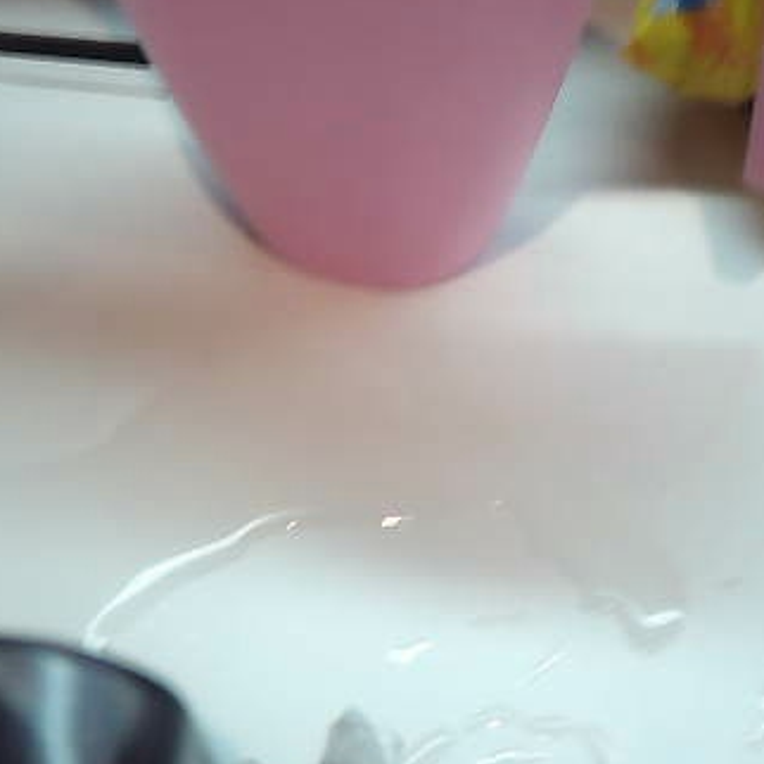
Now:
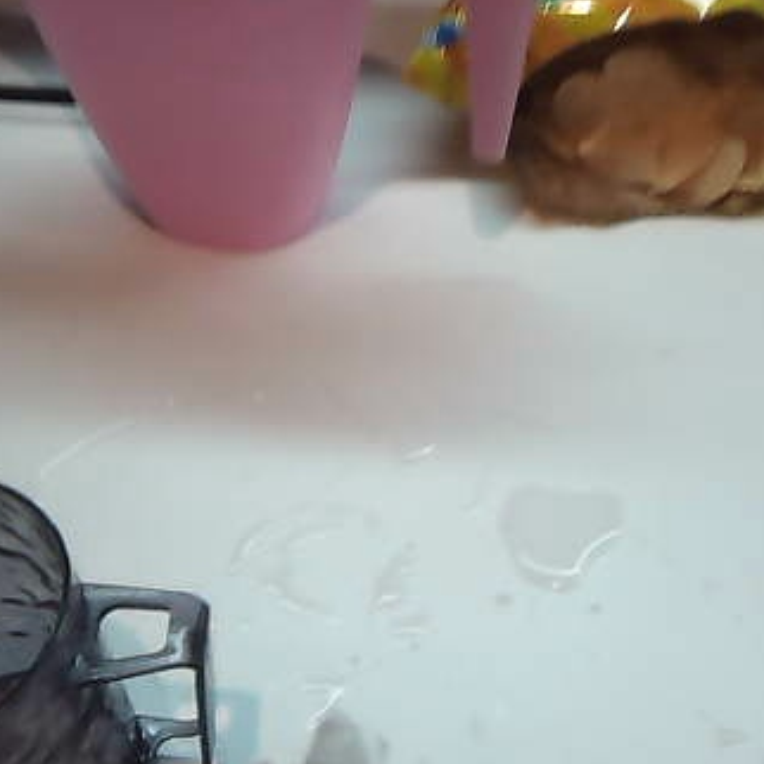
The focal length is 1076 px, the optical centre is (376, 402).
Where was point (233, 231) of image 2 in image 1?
[379, 262]
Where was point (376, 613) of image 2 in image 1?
out of view
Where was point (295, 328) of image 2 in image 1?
[466, 412]
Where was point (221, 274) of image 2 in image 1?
[359, 321]
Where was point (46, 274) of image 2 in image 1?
[117, 309]
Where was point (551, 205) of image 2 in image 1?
out of view
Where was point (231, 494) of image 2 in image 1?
[382, 685]
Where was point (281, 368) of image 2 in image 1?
[448, 476]
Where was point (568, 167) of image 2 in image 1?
out of view
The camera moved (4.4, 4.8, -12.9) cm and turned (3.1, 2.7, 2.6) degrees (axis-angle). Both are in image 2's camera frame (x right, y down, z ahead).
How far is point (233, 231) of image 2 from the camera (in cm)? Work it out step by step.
Same point in image 1: (379, 262)
Lens distortion: small
Corrected for the turn = (379, 262) rotated by (-3.1, -2.7, -2.6) degrees = (323, 322)
Disparity in y = 322 - 231 = 91 px
Pixels from centre = 322 - 402 = -80 px
Depth = (focal length · move down - pixels from centre · move ahead) / disparity = (1076 · 4.8 - (-80) · (-12.9)) / 91 = (5164.8 - 1032) / 91 = 4132.8 / 91 = 45.4 cm
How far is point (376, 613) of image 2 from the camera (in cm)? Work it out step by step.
Same point in image 1: out of view, so can't triangulate
Depth by eye ≈ 34.6 cm
